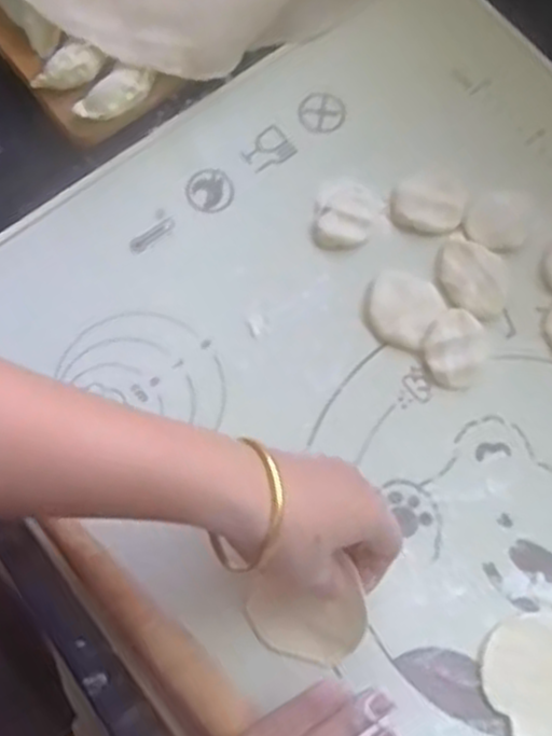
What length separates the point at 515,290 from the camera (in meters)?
0.530

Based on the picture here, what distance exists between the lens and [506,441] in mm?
512

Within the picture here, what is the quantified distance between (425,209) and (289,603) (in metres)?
0.249

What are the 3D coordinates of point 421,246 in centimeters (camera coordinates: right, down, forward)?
(9.0, -7.6, 53.5)

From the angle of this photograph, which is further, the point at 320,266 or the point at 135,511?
the point at 320,266

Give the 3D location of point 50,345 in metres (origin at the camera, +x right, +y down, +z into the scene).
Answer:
(-0.134, -0.014, 0.507)

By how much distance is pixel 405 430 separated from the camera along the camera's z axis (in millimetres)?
508

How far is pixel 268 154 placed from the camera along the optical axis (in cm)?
55.0

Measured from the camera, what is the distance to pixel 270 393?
1.669ft

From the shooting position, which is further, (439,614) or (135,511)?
(439,614)

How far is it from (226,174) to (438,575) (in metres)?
0.270

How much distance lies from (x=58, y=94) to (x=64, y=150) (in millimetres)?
35

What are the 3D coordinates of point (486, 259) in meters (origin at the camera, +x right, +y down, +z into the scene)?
(0.129, -0.067, 0.534)

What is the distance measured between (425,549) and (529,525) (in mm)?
61

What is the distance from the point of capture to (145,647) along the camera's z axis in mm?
445

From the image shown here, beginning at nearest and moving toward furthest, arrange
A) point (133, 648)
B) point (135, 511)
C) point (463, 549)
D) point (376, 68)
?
point (135, 511), point (133, 648), point (463, 549), point (376, 68)

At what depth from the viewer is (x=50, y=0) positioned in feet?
1.730

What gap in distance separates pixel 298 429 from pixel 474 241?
16.2cm

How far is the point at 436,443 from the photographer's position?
0.507 m

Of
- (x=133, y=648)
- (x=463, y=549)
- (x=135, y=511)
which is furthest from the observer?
(x=463, y=549)

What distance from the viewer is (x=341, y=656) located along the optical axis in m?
0.469

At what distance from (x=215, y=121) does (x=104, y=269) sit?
124mm

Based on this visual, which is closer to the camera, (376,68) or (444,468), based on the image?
(444,468)
